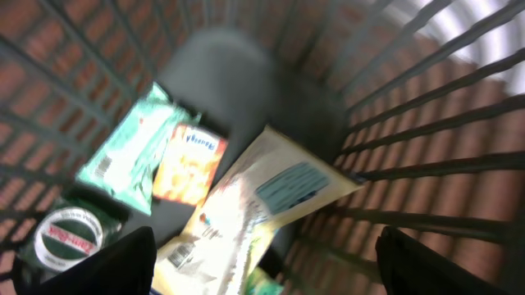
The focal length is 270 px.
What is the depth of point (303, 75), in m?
0.34
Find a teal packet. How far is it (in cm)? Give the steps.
Pixel: (120, 166)
Endpoints: (112, 197), (165, 93)
Span in pixels = sqrt((165 - 112)^2 + (197 - 93)^2) = 117 px
True span ≈ 12.2 cm
Depth = focal length * true span / span in pixels = 270 * 12.2 / 117 = 28.2 cm
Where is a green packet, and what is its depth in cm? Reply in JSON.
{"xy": [77, 229], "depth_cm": 24.6}
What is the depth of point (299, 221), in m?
0.30
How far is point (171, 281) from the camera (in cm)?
24.0
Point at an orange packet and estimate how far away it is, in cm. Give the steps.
Pixel: (195, 147)
Endpoints: (175, 200), (203, 129)
Span in pixels = sqrt((203 - 175)^2 + (200 - 129)^2) = 76 px
True span ≈ 7.5 cm
Depth = focal length * true span / span in pixels = 270 * 7.5 / 76 = 26.6 cm
